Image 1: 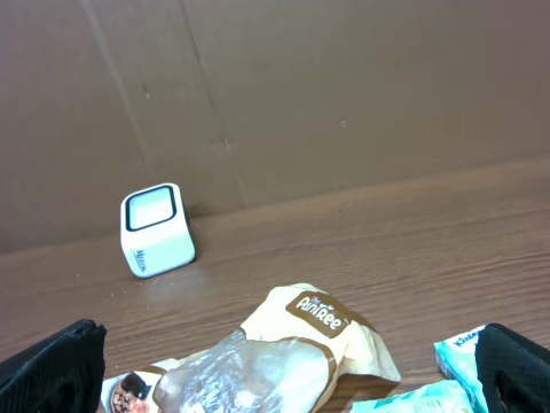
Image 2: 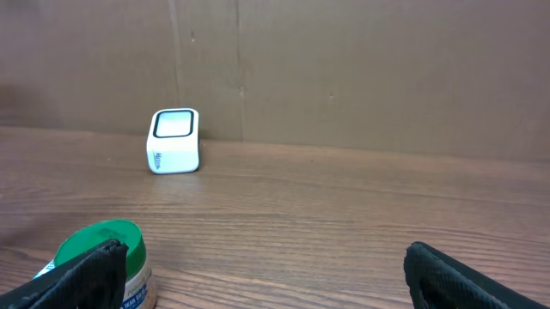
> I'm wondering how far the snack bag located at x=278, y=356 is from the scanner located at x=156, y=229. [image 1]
I'd say 29cm.
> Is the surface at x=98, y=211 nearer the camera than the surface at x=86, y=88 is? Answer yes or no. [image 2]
Yes
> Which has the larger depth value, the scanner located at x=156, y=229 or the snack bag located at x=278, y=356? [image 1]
The scanner is farther.
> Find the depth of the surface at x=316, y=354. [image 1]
Approximately 29cm.
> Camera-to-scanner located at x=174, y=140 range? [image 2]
Approximately 50cm.
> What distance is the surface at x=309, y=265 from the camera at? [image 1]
46cm or so.
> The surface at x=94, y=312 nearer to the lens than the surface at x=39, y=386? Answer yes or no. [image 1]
No
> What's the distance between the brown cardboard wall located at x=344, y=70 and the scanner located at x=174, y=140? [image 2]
They're about 36cm apart.
